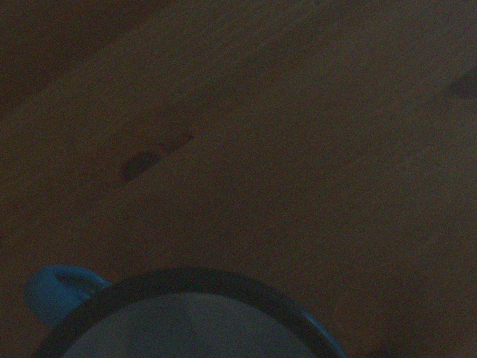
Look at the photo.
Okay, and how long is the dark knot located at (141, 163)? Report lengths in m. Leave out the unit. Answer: 0.016
